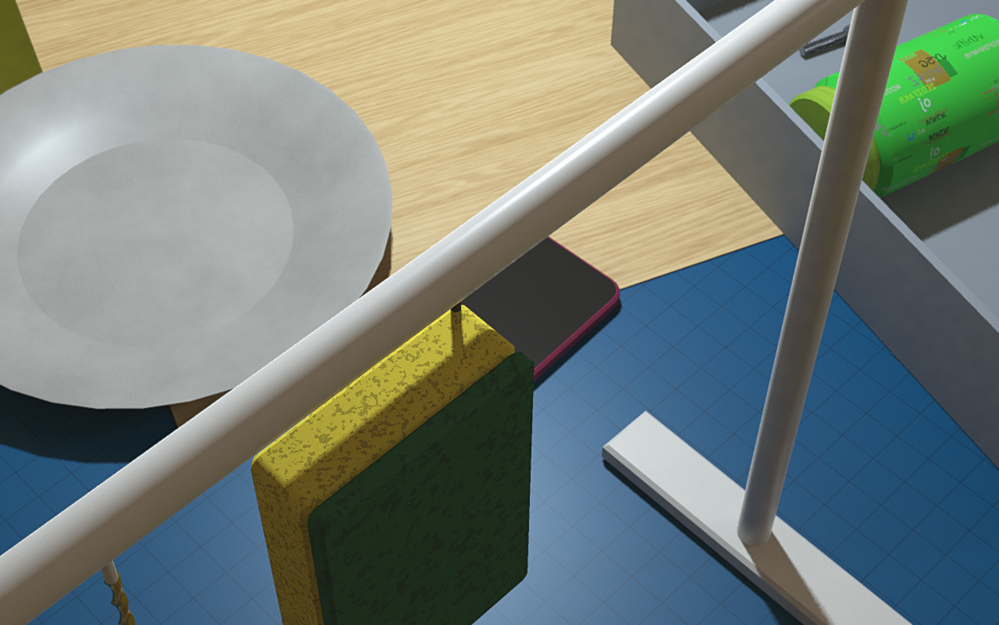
Tell me the distance between the plate at (176, 223) and the jar at (926, 103). Tell me briefly.

approx 39.2 cm

Tell me the distance between the sponge at (406, 486) and the point at (7, 528). Tell me briefly.

approx 41.9 cm

Tell me the distance between the point at (168, 207) and the point at (973, 374). Tell me briefly.

approx 41.9 cm

